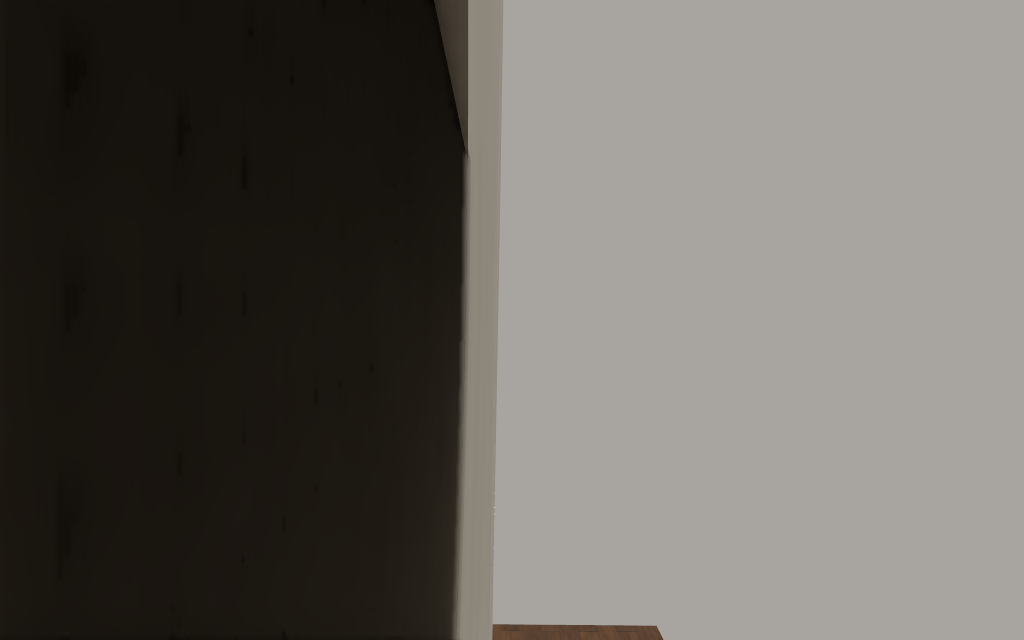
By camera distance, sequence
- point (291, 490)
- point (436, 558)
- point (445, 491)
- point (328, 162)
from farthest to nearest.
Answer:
1. point (445, 491)
2. point (436, 558)
3. point (328, 162)
4. point (291, 490)

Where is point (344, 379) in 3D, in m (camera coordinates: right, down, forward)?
(-0.089, 0.032, 0.351)

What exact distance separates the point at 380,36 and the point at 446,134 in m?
0.542

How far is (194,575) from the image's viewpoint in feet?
0.587

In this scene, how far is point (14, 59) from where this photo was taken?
0.360 ft

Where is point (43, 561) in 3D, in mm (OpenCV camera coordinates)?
(-84, 43, 119)

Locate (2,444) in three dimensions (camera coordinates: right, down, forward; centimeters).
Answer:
(-8.4, 2.0, 10.9)

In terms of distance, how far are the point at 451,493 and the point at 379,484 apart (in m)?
0.793

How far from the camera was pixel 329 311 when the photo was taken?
317 mm

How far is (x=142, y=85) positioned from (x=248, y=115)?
6.4 cm

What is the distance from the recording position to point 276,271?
0.789ft

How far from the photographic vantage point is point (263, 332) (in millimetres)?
228

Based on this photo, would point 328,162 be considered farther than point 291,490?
Yes

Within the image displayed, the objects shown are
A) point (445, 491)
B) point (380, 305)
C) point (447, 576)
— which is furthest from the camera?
point (447, 576)

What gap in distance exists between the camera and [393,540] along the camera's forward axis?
53.1 centimetres

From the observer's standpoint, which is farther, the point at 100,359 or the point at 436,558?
the point at 436,558

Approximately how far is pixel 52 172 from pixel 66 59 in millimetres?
22

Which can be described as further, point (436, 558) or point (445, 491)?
point (445, 491)

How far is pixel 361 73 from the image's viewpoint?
1.244 feet

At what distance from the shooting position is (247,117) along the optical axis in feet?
0.690

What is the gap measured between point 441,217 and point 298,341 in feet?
2.170

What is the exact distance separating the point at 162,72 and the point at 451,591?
1266mm

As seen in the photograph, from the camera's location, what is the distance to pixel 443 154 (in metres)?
0.926
